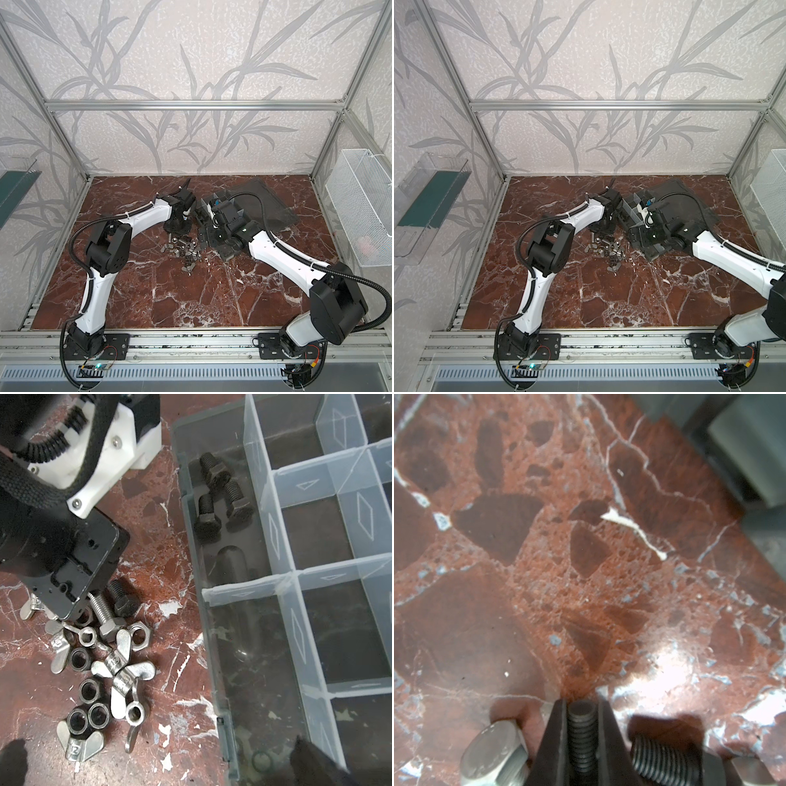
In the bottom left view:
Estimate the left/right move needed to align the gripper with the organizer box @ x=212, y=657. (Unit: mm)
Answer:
right: 41
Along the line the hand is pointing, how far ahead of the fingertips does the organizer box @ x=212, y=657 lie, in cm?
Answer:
8.9
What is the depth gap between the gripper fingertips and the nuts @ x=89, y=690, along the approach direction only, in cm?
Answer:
12.7
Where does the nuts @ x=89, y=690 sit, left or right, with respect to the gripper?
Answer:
left
